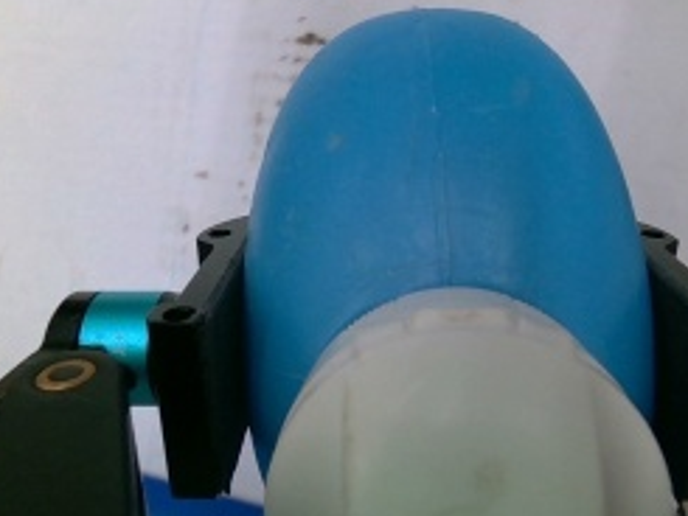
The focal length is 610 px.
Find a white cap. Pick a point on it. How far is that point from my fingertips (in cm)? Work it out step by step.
Where the fingertips would meet: at (428, 286), depth ≈ 11.4 cm
White cap: at (470, 466), depth ≈ 5.5 cm
Ahead = object depth - fingertip depth = 5.5 - 11.4 = -5.9 cm
Right of the fingertips ≈ -0.1 cm
Down from the fingertips ≈ 1.2 cm
Straight-line distance = sqrt(ahead^2 + right^2 + down^2) = sqrt((-5.9)^2 + (-0.1)^2 + 1.2^2) = 6.0 cm
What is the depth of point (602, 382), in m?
0.061
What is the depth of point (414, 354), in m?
0.060
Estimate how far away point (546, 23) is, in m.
0.304
